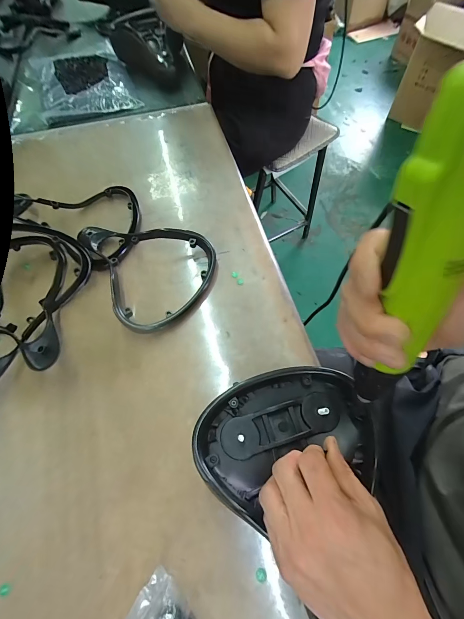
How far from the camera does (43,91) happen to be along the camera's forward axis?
63.4cm

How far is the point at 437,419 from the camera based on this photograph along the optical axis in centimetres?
36.3

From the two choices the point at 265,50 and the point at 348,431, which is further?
the point at 265,50

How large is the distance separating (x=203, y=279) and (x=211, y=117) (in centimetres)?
44.3

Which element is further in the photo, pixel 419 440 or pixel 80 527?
pixel 419 440

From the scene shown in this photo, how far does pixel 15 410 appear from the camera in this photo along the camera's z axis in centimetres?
34.6

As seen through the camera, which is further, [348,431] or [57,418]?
[57,418]

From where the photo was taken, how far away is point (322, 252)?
138.4 cm

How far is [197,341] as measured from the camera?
38.1 cm

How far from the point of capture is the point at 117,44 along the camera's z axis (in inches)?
26.80

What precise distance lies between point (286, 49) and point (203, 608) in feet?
3.10

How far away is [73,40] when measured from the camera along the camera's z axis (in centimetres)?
80.3

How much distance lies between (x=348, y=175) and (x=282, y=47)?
122.7 cm

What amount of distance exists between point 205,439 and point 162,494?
0.09 meters

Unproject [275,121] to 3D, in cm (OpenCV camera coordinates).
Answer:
(11.5, -50.2, 73.5)

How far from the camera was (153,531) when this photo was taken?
28.9cm

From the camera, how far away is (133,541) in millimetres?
286

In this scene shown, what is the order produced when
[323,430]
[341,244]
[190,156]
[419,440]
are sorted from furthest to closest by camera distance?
[341,244]
[190,156]
[419,440]
[323,430]

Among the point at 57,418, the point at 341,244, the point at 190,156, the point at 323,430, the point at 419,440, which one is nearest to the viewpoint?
the point at 323,430

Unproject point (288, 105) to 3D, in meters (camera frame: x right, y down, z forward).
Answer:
(0.146, -0.528, 0.712)

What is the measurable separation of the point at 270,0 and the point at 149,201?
0.44 metres

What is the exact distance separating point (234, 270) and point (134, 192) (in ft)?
0.82

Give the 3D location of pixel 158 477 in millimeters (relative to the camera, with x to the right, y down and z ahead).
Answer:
(-84, 190, 312)
